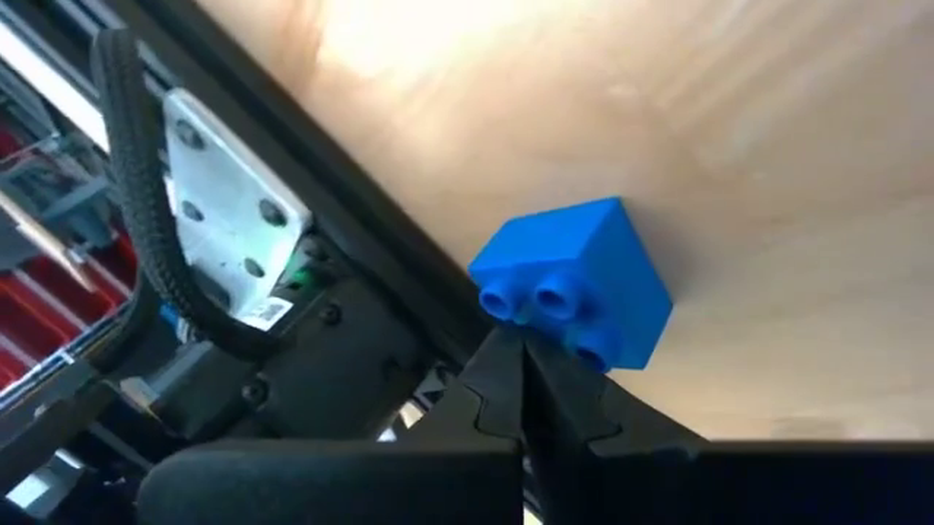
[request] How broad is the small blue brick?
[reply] 3.9 centimetres
